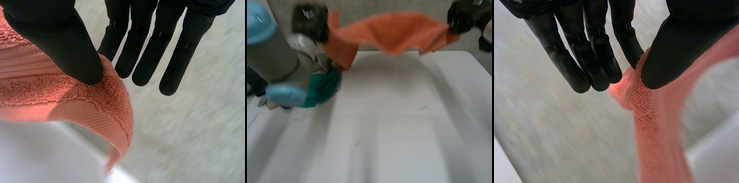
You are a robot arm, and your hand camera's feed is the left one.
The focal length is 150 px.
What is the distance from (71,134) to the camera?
610mm

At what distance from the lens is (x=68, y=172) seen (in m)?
0.428

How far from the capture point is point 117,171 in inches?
21.14

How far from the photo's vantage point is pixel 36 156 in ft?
1.407

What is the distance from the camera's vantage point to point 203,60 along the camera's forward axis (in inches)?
18.68

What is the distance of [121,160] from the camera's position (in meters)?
0.564

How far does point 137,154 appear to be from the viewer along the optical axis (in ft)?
1.785

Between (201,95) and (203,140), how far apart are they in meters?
0.144

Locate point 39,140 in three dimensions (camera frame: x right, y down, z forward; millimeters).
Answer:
(-269, 167, 491)

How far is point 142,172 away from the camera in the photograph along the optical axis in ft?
1.762

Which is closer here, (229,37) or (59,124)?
(229,37)

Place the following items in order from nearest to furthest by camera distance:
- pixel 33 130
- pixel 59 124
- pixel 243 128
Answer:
1. pixel 243 128
2. pixel 33 130
3. pixel 59 124

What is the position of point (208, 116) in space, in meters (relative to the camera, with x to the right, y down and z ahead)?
(0.274, 0.082, 0.468)

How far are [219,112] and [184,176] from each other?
0.237 metres

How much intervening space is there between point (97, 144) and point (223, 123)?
1.463ft

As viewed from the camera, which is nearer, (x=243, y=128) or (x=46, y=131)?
(x=243, y=128)

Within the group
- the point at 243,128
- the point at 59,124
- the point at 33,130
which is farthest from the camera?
the point at 59,124

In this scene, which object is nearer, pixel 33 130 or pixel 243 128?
pixel 243 128

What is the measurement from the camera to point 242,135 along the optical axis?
0.438 metres

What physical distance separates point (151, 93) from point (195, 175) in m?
0.299

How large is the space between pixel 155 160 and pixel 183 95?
0.814 ft

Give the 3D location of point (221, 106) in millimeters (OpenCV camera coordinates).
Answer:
(306, 49, 457)

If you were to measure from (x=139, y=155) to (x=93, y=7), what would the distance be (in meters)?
0.596
